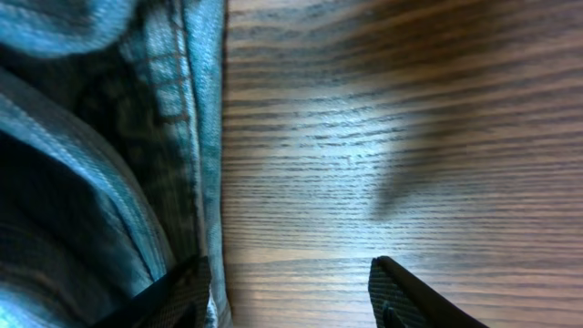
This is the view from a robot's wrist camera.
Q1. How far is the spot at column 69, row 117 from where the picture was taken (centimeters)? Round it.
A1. 9 centimeters

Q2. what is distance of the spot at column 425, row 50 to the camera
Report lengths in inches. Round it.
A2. 3 inches

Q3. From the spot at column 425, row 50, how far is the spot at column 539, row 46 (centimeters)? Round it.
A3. 2 centimeters

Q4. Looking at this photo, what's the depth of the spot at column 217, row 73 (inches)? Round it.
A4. 3 inches

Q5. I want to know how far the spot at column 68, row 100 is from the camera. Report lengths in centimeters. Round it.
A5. 9 centimeters

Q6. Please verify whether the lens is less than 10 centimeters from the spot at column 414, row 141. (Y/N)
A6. Y

